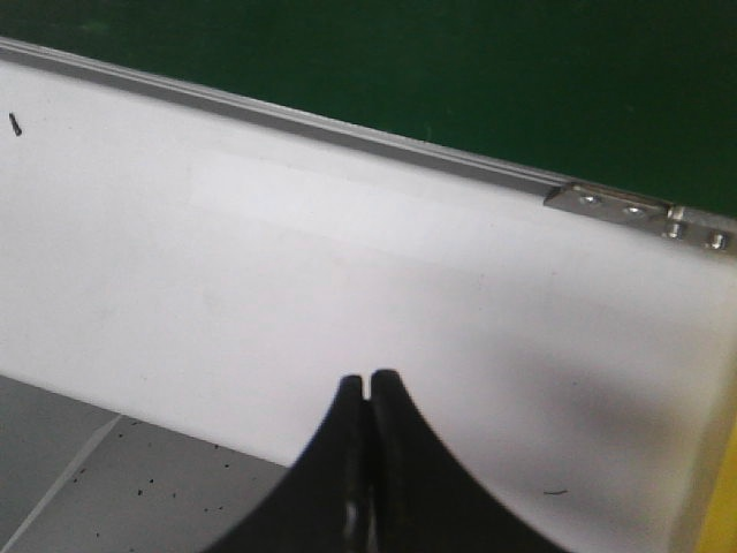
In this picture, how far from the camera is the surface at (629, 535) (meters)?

0.262m

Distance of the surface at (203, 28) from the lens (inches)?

8.4in

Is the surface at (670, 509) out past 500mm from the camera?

nope

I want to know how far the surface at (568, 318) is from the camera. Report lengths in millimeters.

266mm

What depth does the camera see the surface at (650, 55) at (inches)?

7.6in

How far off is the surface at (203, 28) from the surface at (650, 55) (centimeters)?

15.9cm

